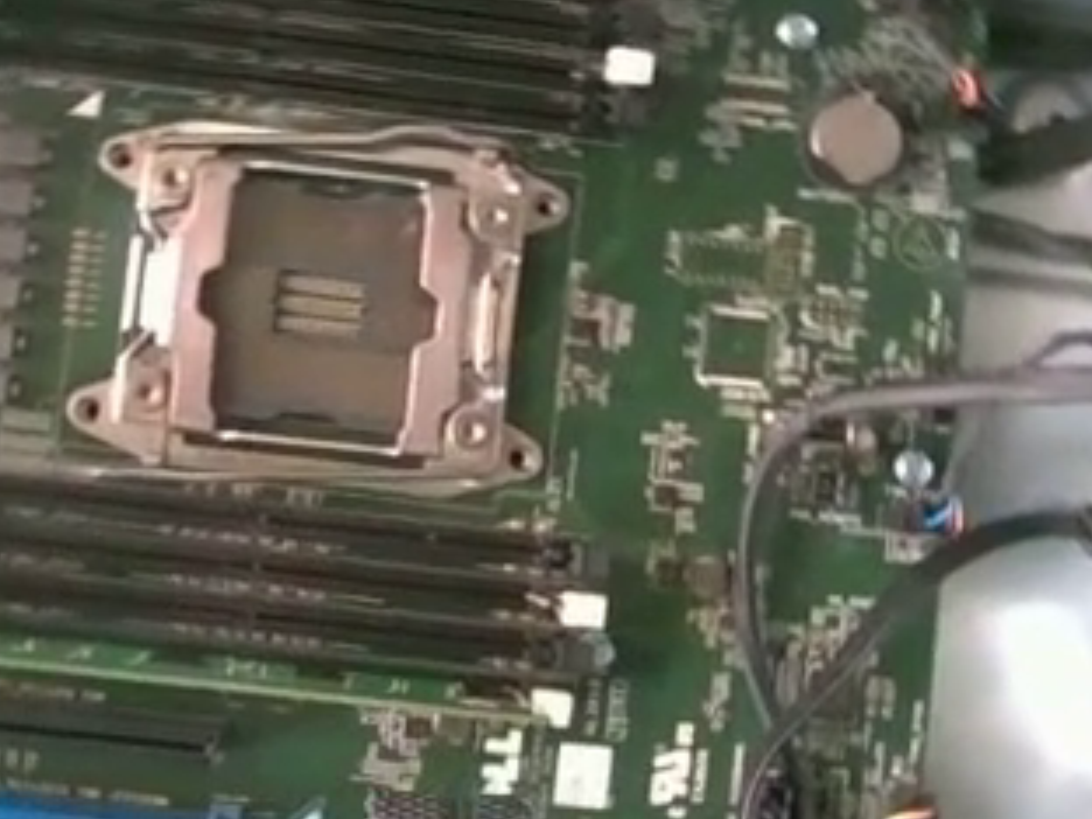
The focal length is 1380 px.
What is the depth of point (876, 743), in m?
0.301
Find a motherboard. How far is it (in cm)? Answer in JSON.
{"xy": [201, 369], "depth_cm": 29.2}
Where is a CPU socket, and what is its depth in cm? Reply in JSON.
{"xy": [316, 278], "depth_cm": 30.0}
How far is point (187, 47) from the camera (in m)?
0.305
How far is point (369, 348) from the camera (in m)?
0.300
